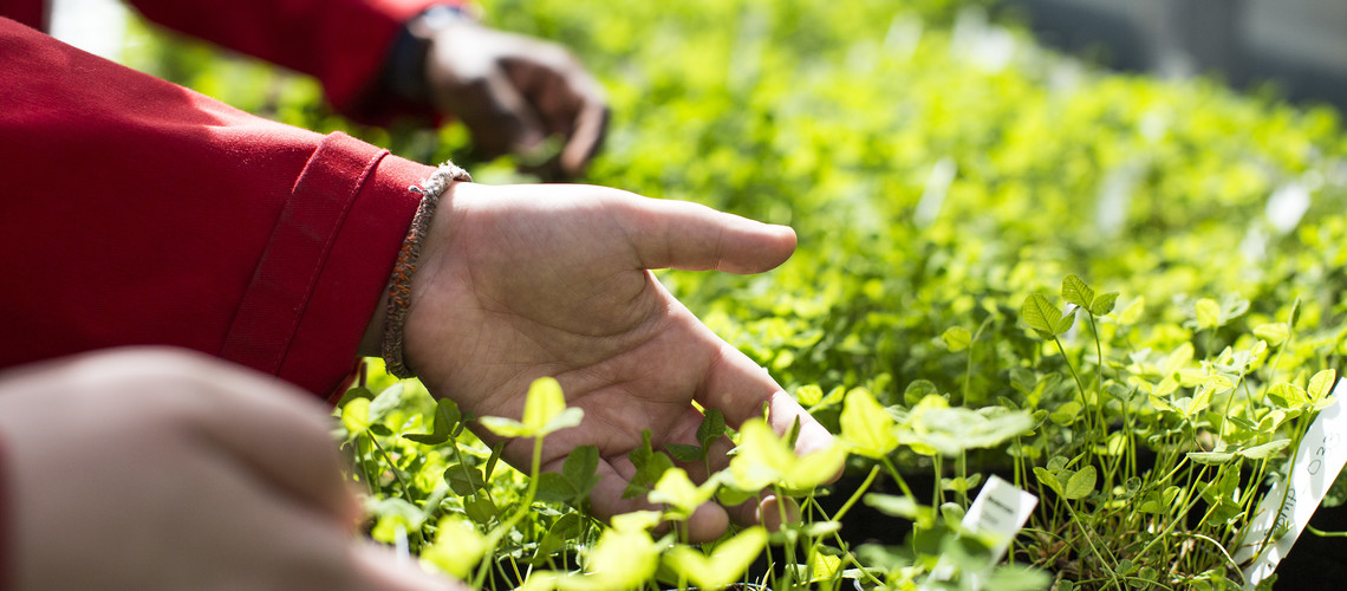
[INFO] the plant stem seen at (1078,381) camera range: 36 centimeters
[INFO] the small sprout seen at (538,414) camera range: 30 centimeters
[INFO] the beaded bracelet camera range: 40 centimeters
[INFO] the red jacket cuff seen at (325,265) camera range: 38 centimeters
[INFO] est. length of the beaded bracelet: 8 centimeters
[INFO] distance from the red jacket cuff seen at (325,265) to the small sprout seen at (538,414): 13 centimeters
